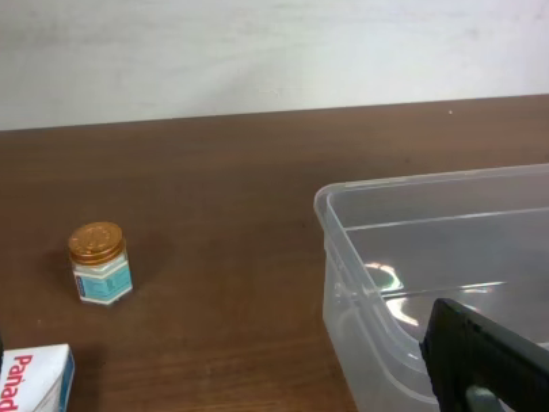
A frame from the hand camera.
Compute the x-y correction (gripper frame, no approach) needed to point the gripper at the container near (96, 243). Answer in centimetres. It's 8.4 cm to the left and 11.0 cm down.
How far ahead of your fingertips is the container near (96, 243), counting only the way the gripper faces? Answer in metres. It's 0.183 m.
